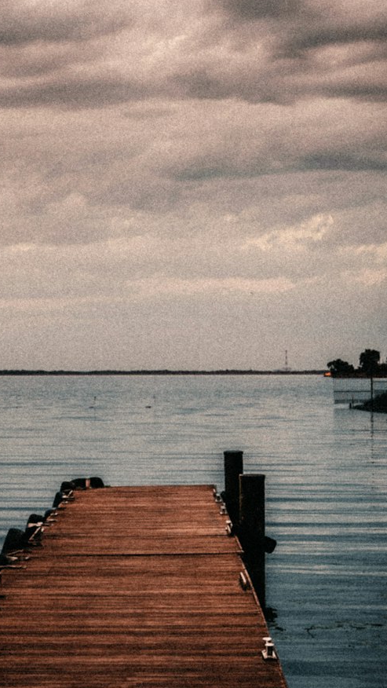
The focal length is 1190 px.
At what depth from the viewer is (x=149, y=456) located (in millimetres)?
62529

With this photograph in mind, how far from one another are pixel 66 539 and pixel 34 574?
11.8 feet

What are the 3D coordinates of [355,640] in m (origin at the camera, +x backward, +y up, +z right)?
(-19.58, -4.65, 2.53)

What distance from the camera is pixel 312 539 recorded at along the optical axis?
3133 centimetres

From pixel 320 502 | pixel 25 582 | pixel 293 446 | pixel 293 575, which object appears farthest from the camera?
pixel 293 446

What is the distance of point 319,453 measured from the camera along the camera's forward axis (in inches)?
2575

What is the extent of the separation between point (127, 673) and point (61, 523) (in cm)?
1177

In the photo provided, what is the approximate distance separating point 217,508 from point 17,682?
14407 mm

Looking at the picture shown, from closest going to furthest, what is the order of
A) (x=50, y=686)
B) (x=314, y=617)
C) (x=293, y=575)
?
(x=50, y=686) < (x=314, y=617) < (x=293, y=575)

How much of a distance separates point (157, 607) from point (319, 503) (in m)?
26.1

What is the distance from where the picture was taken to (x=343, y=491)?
146 ft

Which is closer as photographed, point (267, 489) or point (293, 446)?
point (267, 489)

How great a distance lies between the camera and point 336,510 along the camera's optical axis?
38.0 metres

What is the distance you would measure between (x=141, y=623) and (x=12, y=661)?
2.20 metres

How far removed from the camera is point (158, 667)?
11.5 metres

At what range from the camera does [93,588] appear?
15780 millimetres

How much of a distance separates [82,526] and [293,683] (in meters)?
6.61

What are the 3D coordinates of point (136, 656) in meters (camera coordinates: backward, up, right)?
(-11.95, -3.02, -0.57)

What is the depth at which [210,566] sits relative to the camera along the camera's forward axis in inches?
696

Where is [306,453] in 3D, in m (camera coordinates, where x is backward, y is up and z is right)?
(-65.63, -5.88, 6.06)

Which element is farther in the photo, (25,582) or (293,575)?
(293,575)

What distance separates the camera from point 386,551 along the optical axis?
2903cm

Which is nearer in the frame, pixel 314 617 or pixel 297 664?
pixel 297 664
